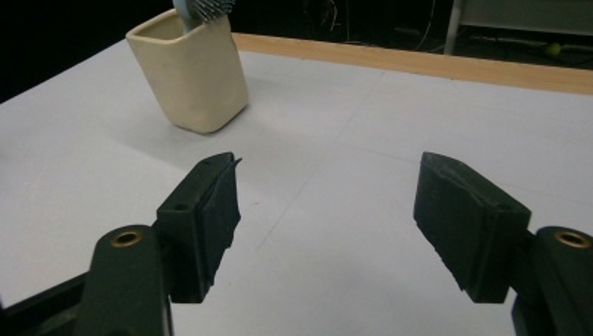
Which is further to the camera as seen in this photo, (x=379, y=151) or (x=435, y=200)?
(x=379, y=151)

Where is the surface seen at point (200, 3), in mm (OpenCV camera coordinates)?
(-84, -144, 281)

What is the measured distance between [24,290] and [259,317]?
0.616 ft

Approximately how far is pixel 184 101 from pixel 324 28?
1.73 m

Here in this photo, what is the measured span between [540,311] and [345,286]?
6.14 inches

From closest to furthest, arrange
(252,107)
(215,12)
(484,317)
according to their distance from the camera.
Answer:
(484,317)
(215,12)
(252,107)

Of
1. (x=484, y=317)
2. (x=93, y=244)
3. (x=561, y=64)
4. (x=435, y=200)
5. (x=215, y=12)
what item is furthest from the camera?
(x=561, y=64)

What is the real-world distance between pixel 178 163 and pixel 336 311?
215 mm

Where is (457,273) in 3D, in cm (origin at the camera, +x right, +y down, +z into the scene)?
(4.2, 2.7, 8.2)

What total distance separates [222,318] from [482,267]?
0.18 metres

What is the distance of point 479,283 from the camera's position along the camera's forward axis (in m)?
0.08

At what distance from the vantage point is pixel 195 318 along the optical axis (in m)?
0.21

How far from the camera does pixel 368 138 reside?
0.31 m

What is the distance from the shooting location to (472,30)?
178.5cm

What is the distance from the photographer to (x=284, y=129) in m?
0.34

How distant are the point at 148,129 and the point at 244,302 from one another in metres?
0.26

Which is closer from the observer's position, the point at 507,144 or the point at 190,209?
the point at 190,209

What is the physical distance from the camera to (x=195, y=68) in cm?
29.8

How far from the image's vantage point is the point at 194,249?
73 mm

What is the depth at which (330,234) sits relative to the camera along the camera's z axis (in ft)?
0.79

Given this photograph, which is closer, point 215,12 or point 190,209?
point 190,209

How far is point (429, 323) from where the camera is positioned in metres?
0.19

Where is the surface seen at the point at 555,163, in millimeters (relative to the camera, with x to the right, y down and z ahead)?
(212, -4, 258)
